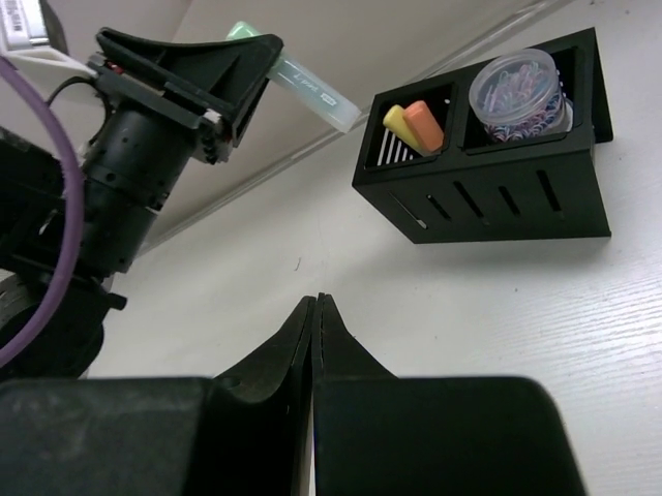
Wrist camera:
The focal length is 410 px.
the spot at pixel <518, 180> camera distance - 30.1 cm.
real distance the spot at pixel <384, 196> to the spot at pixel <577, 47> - 18.3 cm.
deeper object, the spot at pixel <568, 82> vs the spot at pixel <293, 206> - The spot at pixel <293, 206>.
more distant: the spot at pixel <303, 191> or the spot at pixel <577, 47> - The spot at pixel <303, 191>.
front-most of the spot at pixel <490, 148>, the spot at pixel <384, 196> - The spot at pixel <490, 148>.
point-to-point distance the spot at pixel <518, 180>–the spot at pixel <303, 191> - 37.8 cm.
